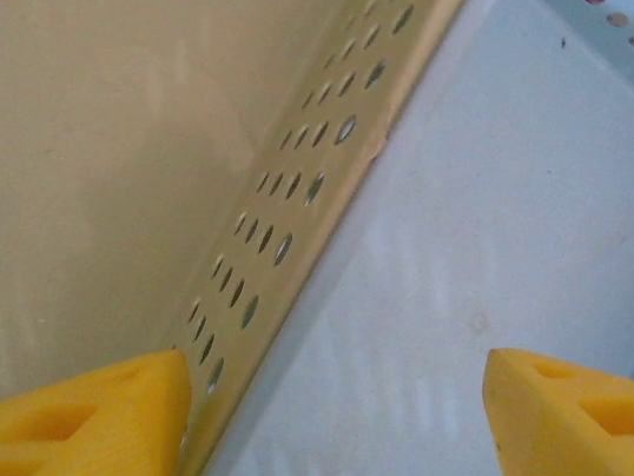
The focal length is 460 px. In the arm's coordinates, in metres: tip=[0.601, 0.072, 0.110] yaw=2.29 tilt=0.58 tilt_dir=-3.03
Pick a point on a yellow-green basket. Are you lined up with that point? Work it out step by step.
Yellow-green basket: pixel (139, 150)
Spot straight below the gripper: (258, 298)
Gap right in the picture ≈ -0.040 m
Gap up in the picture ≈ 0.052 m
Picture right, in the arm's axes = (cos(yaw), sin(yaw)) = (cos(2.29), sin(2.29)) = (-0.659, 0.752)
Picture up, in the arm's axes = (-sin(yaw), cos(yaw)) = (-0.752, -0.659)
Move = gap right × picture right + gap up × picture up = -0.040 × (-0.659, 0.752) + 0.052 × (-0.752, -0.659) = (-0.013, -0.064) m
Target = tip + move = (0.601, 0.072) + (-0.013, -0.064) = (0.588, 0.008) m
Distance to move = √((-0.013)² + (-0.064)²) = 0.065 m
Lined up (within 0.02 m)? 0.065 ≥ 0.02, so no
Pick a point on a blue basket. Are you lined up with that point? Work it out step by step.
Blue basket: pixel (494, 243)
Spot straight below the gripper: (258, 298)
Gap right in the picture ≈ 0.100 m
Gap up in the picture ≈ 0.017 m
Picture right, in the arm's axes = (cos(yaw), sin(yaw)) = (cos(2.29), sin(2.29)) = (-0.659, 0.752)
Picture up, in the arm's axes = (-sin(yaw), cos(yaw)) = (-0.752, -0.659)
Move = gap right × picture right + gap up × picture up = 0.100 × (-0.659, 0.752) + 0.017 × (-0.752, -0.659) = (-0.079, 0.064) m
Target = tip + move = (0.601, 0.072) + (-0.079, 0.064) = (0.522, 0.136) m
Distance to move = √((-0.079)² + 0.064²) = 0.102 m
Lined up (within 0.02 m)? 0.102 ≥ 0.02, so no
